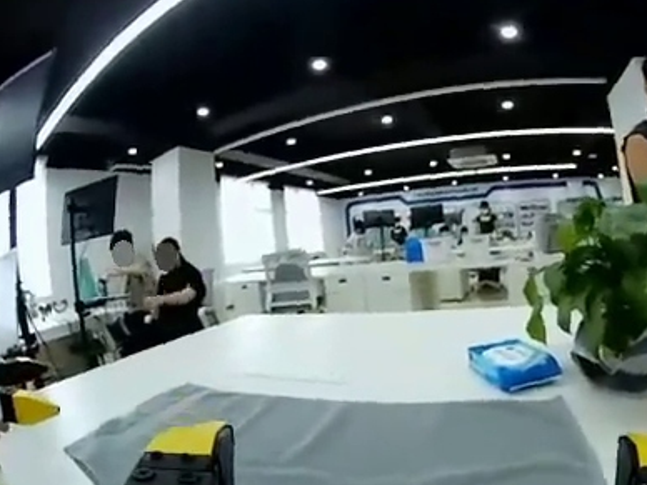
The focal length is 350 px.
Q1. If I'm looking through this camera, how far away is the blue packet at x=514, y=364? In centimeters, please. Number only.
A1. 46.5

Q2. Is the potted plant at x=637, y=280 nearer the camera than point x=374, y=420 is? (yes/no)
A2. Yes.

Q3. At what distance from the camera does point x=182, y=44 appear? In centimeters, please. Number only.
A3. 262.0

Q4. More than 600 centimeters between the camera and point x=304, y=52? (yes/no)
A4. No.

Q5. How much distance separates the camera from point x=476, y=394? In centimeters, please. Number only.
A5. 46.4

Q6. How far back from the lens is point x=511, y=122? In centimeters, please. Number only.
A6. 434.5

